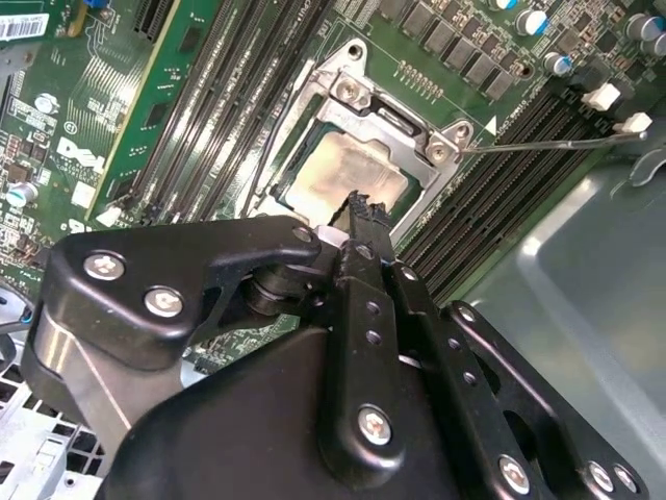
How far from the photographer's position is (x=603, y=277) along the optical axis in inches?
6.44

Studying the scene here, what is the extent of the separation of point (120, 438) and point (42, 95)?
158 mm

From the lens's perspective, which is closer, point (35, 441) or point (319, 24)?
point (319, 24)

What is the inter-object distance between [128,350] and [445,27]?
5.82 inches

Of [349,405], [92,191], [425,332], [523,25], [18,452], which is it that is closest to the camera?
[349,405]

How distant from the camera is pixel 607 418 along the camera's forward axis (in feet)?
0.45

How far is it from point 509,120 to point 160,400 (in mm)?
168

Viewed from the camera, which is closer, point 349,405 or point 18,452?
point 349,405

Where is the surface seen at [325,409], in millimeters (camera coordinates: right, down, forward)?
(-1, 26, 66)

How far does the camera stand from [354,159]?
0.17 m

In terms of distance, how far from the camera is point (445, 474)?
0.222 ft

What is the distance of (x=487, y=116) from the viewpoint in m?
0.17

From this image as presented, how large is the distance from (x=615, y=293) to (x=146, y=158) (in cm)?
19.2

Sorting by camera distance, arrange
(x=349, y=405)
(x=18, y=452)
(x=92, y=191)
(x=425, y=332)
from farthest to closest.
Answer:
(x=18, y=452), (x=92, y=191), (x=425, y=332), (x=349, y=405)

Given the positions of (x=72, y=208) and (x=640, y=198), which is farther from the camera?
(x=72, y=208)

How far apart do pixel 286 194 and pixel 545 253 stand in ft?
0.41

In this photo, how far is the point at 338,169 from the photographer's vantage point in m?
0.17

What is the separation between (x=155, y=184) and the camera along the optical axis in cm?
17.9

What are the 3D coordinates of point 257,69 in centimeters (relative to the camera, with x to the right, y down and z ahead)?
(-2.8, -6.9, 15.8)

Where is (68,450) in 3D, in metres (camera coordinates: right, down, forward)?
(-0.146, 0.112, 0.226)

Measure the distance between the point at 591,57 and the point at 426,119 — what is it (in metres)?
0.07

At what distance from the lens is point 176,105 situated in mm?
162

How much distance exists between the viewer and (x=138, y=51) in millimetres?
155
